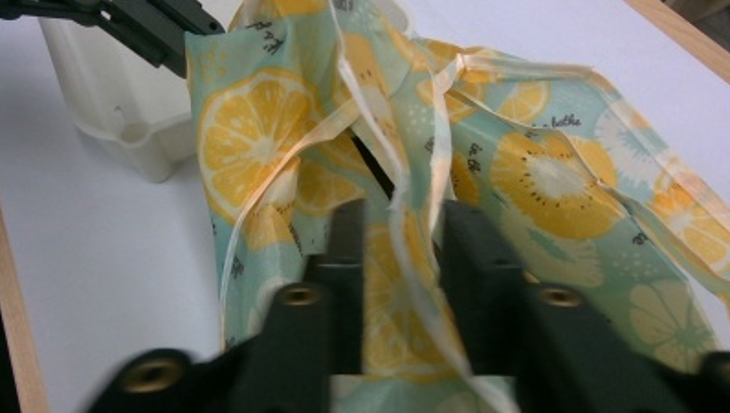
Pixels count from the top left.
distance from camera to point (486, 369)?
about 76 millimetres
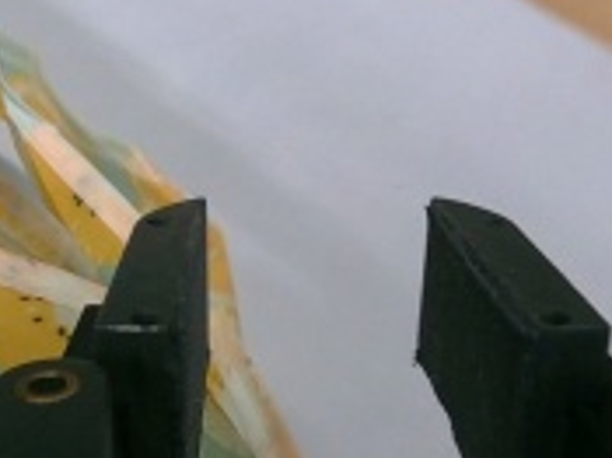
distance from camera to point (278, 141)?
about 281 millimetres
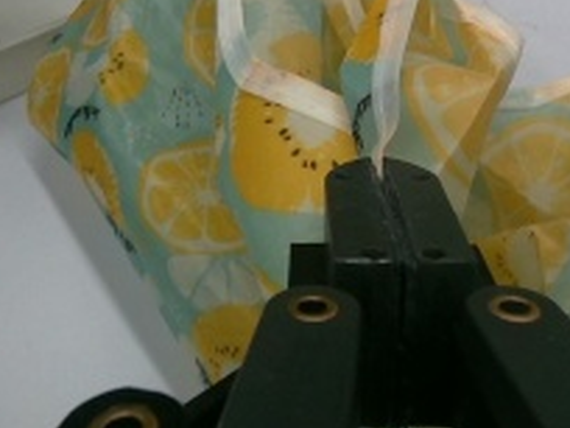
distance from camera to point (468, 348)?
about 70 millimetres
